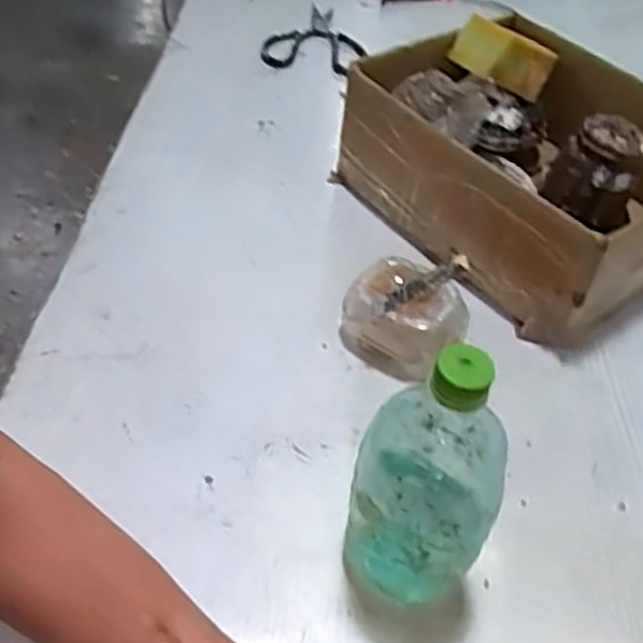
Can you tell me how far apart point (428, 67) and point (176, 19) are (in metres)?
0.49

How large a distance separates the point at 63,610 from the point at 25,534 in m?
0.04

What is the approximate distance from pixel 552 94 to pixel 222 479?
565mm

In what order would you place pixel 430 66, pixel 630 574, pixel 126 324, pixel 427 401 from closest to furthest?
pixel 427 401 < pixel 630 574 < pixel 126 324 < pixel 430 66

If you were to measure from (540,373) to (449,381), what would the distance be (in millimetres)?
304

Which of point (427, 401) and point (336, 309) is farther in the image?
point (336, 309)

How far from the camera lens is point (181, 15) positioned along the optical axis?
3.697ft

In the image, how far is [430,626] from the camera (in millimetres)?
493

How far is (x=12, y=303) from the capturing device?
6.226 feet

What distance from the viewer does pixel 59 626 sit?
1.205 feet

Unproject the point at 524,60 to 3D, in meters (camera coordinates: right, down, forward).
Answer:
(0.219, -0.282, 0.816)

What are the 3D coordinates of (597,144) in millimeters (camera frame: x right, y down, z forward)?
(223, -143, 610)

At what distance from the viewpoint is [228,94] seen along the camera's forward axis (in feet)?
3.14

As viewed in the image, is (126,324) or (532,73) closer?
(126,324)

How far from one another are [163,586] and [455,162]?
1.412 ft

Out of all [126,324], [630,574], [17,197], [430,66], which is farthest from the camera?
[17,197]

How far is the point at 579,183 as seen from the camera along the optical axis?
0.63 metres

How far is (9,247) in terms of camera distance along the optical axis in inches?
81.82

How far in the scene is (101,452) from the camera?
1.851ft

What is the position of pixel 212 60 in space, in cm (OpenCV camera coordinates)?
(-14.6, -34.8, 101.1)

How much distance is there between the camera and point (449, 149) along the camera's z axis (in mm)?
657

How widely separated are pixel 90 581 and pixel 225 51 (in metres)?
0.83

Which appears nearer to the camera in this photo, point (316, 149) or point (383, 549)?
point (383, 549)
